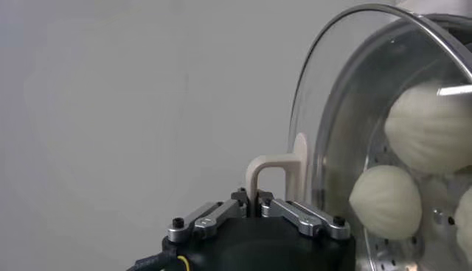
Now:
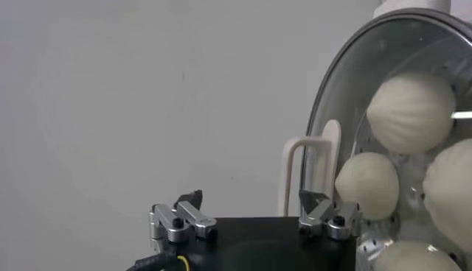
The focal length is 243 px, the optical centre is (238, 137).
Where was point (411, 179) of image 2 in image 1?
[435, 198]
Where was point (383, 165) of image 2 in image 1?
[405, 181]
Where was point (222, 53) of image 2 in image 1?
[228, 54]
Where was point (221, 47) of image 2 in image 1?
[227, 48]
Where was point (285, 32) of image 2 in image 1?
[293, 30]
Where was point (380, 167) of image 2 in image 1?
[401, 184]
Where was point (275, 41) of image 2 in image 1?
[283, 40]
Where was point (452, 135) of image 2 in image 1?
out of view
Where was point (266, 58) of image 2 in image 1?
[274, 58]
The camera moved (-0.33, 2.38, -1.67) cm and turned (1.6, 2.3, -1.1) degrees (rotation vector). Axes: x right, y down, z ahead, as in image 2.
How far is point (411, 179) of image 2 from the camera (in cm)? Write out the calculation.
Same point in image 1: (435, 198)
Lens distortion: small
With the camera's turn undone = (435, 198) rotated by (-1.6, -2.3, 1.1) degrees = (419, 207)
Parallax in y = 207 − 179 = 28 px
Pixels from centre = 207 − 137 = 70 px
Depth = (focal length × move down − pixels from centre × move ahead) / parallax = (243 × 2.38 − 70 × (-1.67)) / 28 = (578.34 − (-116.9)) / 28 = 695.24 / 28 = 24.8 cm
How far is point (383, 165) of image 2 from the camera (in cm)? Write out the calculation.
Same point in image 1: (405, 181)
Lens distortion: small
With the camera's turn undone = (405, 181) rotated by (-1.6, -2.3, 1.1) degrees = (391, 190)
Parallax in y = 190 − 165 = 25 px
Pixels from centre = 190 − 137 = 53 px
Depth = (focal length × move down − pixels from centre × move ahead) / parallax = (243 × 2.38 − 53 × (-1.67)) / 25 = (578.34 − (-88.51)) / 25 = 666.85 / 25 = 26.7 cm
